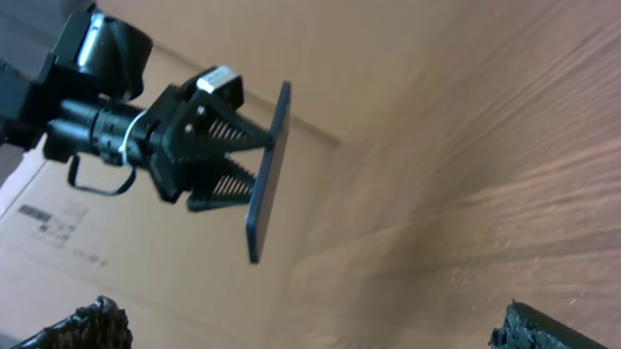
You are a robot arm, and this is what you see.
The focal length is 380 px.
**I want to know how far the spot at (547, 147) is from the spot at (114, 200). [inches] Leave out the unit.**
37.3

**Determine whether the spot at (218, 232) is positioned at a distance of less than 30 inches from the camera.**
nope

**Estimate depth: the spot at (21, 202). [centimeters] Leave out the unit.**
89.7

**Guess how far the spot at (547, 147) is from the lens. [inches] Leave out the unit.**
12.8

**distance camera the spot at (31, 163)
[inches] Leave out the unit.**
37.0

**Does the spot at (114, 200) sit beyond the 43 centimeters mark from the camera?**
yep

